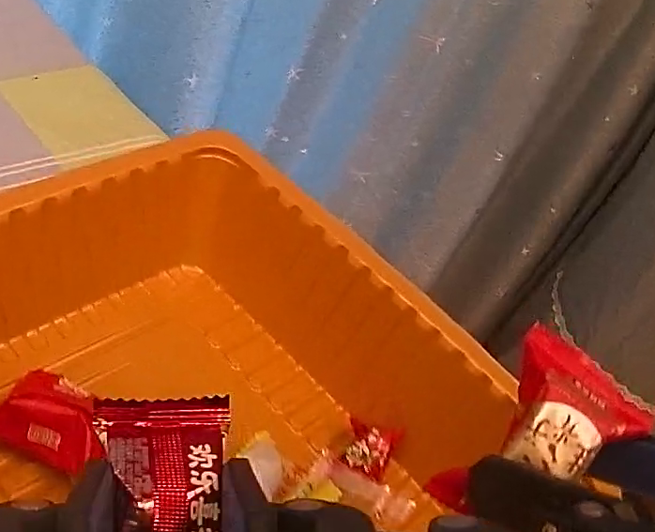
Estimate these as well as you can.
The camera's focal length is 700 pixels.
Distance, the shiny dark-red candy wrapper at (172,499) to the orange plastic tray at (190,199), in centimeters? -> 23.1 cm
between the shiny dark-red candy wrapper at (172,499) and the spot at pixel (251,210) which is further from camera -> the spot at pixel (251,210)
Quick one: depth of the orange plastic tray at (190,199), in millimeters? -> 356 mm
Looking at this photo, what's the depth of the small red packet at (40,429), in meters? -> 0.248 m
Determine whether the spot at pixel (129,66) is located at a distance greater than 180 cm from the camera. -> nope
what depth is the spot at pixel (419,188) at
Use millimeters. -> 1125 mm
